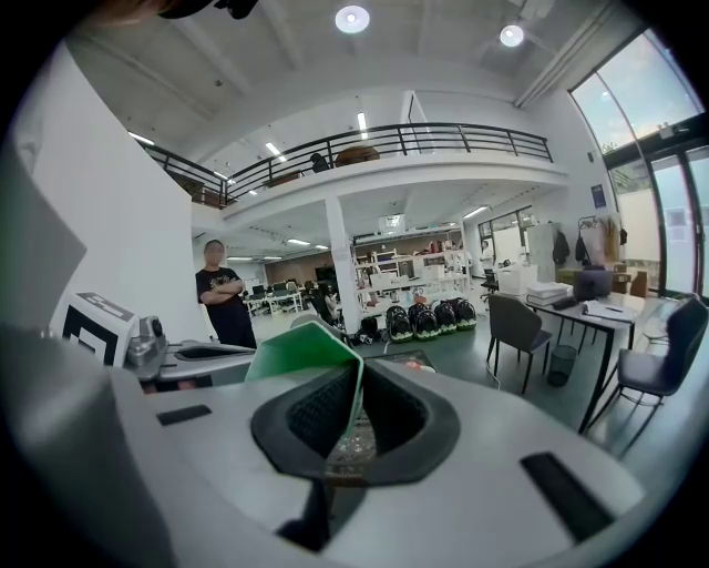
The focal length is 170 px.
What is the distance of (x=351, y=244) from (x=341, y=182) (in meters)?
1.07

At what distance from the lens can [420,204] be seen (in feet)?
13.22

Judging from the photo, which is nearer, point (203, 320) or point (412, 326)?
point (412, 326)

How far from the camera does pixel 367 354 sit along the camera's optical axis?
2.07m

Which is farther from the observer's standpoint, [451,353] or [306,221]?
[306,221]

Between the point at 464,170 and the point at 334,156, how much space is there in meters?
2.61

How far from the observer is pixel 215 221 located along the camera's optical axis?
268.9cm

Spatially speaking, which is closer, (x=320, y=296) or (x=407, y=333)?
(x=407, y=333)

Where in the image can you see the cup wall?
(300, 350)

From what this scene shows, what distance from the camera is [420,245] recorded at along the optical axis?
707.7 centimetres

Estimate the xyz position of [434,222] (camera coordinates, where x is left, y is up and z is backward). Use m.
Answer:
(-3.024, 2.135, -5.973)

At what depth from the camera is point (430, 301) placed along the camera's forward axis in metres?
2.67

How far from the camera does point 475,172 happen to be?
2.21m

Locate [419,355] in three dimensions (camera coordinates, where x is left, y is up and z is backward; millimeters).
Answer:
(-329, -414, -804)

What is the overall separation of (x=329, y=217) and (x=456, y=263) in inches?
92.03

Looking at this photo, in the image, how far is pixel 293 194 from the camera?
2689 mm

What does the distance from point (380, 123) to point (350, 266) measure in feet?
16.36

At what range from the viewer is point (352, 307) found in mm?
2754
